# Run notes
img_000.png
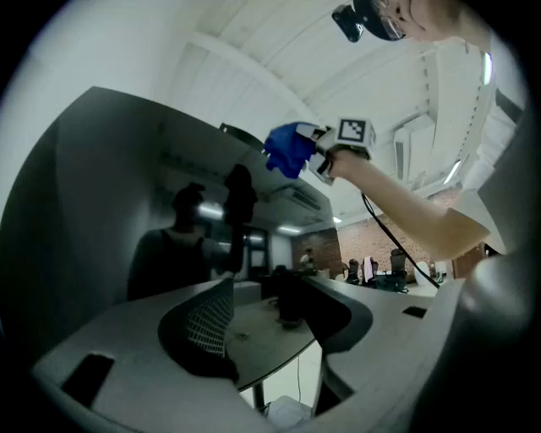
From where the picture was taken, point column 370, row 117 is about 1.22 m away.
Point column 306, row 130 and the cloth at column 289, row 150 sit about 0.06 m from each other.
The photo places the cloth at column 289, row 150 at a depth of 0.29 m.
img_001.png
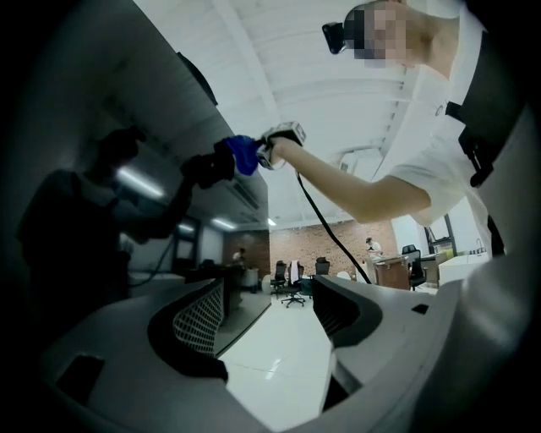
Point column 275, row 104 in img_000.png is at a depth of 1.20 m.
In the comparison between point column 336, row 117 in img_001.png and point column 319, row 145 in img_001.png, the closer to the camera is point column 336, row 117 in img_001.png.
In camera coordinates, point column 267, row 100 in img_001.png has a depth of 1.10 m.
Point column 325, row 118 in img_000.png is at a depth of 1.36 m.
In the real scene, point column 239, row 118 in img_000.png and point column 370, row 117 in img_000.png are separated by 1.76 m, point to point.
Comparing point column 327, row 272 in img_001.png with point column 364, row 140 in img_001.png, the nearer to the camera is point column 364, row 140 in img_001.png.
